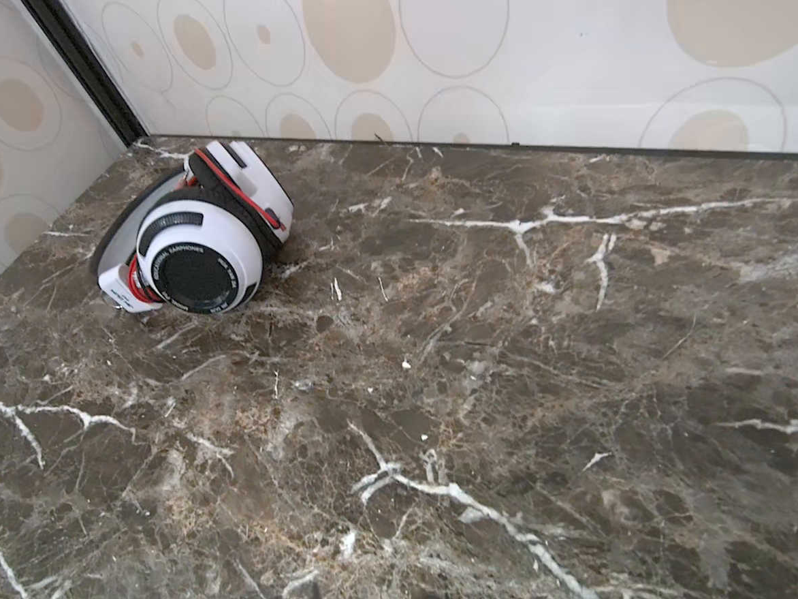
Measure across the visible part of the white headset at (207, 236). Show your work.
Actual span ≈ 18.5 cm
Edges: (117, 307), (277, 181)
Apparent span = √((277 − 117)² + (307 − 181)²) = 204 px
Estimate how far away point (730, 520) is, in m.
0.228
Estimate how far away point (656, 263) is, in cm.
32.2
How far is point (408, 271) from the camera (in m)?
0.384
